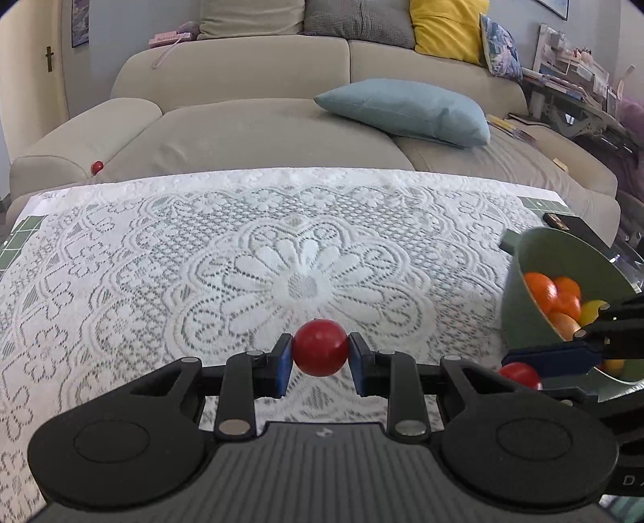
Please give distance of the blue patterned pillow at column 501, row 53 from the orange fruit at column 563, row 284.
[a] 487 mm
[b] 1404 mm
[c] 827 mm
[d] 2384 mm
[b]
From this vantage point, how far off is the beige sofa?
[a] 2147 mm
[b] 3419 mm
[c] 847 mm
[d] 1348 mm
[c]
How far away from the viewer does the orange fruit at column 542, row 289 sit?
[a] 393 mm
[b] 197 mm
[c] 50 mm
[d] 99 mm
[b]
